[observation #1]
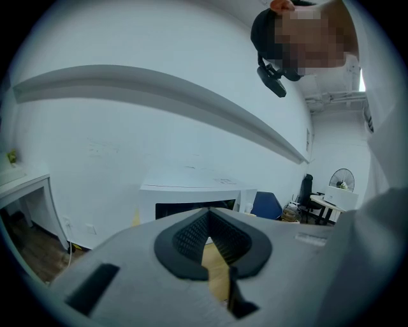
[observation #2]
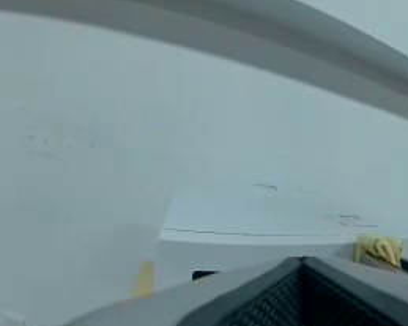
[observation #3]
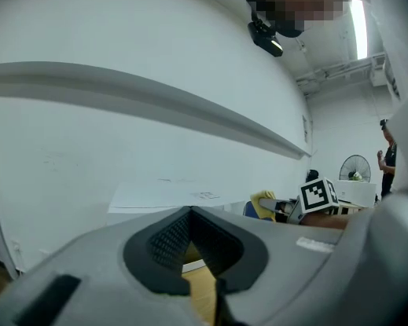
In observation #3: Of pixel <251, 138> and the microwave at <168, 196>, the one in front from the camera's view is the microwave at <168, 196>.
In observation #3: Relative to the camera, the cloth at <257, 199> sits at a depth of 35.2 cm.
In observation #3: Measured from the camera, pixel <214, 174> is 89.6 cm away.
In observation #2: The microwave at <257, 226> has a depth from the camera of 33.2 cm.
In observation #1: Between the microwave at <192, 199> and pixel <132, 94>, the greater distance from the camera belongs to pixel <132, 94>.
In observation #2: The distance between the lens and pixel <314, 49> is 65.6 cm.
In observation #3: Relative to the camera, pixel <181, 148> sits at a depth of 73.3 cm.
